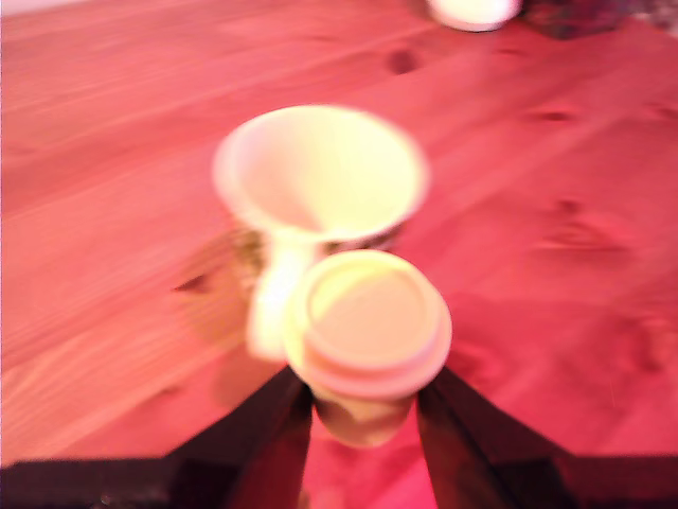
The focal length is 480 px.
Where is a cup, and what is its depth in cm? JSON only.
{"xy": [368, 323], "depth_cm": 9.5}
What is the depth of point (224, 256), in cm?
26.1
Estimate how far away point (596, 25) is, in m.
0.481
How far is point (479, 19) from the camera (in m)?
0.452
